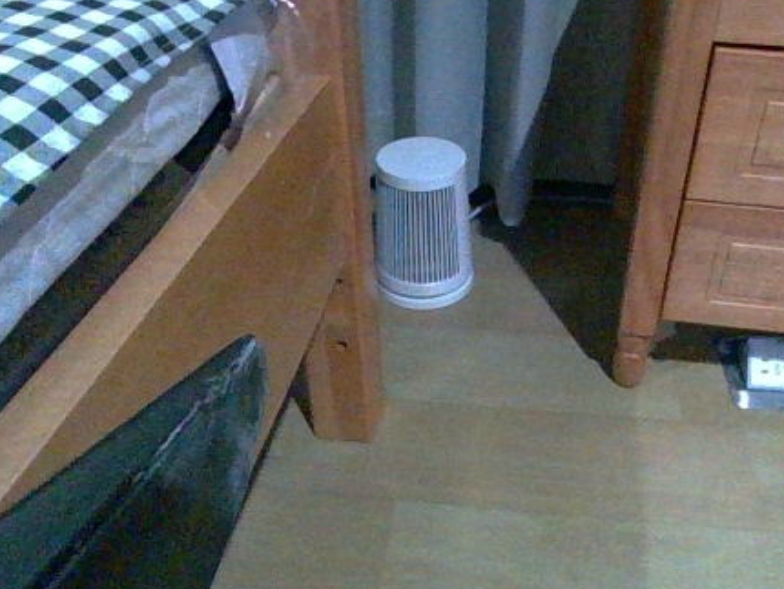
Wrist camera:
Does the sheet @ (33, 24) appear on the left or right relative to the tool tip?

left

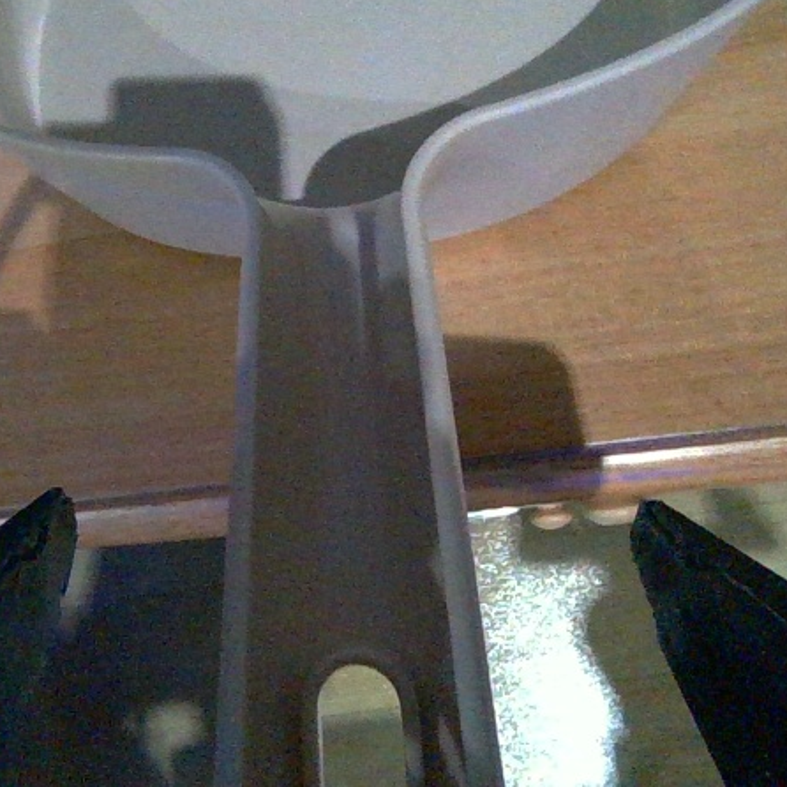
Does the dustpan @ (150, 187) appear on the left or right relative to the tool tip?

left

